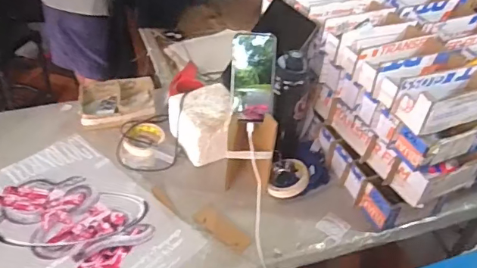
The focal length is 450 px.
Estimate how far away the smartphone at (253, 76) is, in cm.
87.4
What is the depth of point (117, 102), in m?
1.11
